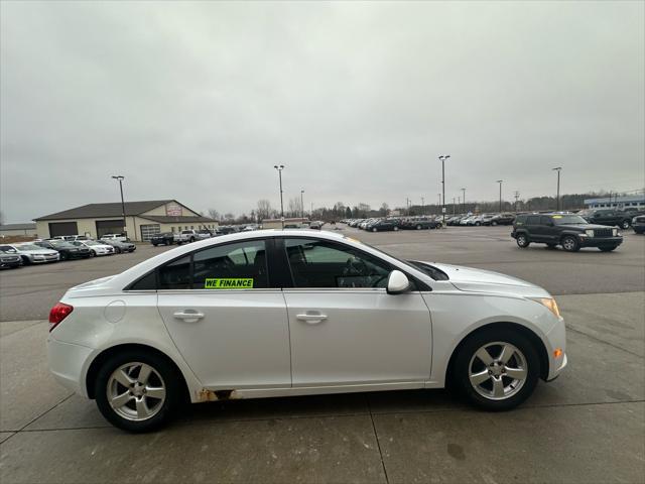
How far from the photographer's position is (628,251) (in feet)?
42.1

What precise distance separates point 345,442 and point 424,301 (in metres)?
1.28

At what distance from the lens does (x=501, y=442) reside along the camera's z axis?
2.26m

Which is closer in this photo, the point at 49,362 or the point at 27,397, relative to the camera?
the point at 49,362

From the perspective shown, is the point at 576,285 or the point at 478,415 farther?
the point at 576,285

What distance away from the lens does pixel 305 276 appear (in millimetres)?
2648

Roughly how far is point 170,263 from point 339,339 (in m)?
1.62

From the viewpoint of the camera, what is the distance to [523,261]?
11023 millimetres

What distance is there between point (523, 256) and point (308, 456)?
13.3m

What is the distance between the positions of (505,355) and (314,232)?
6.61 feet

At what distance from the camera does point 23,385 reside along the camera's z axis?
3.36m

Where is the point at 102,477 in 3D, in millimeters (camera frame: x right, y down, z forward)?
(-1558, 1665, 2090)

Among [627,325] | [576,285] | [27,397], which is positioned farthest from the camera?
[576,285]

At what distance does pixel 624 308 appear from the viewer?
5.22 meters

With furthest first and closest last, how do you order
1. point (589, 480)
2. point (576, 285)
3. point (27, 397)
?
point (576, 285), point (27, 397), point (589, 480)

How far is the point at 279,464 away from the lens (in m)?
2.13

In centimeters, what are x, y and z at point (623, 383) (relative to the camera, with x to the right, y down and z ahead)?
(300, 141, 295)

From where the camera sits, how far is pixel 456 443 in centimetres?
227

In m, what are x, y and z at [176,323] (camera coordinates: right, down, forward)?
(-1.20, 0.67, 2.44)

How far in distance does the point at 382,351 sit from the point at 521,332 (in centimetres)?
126

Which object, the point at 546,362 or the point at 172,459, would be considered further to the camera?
the point at 546,362

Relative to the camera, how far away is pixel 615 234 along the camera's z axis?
12695mm

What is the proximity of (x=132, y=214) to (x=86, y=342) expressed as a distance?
64956mm
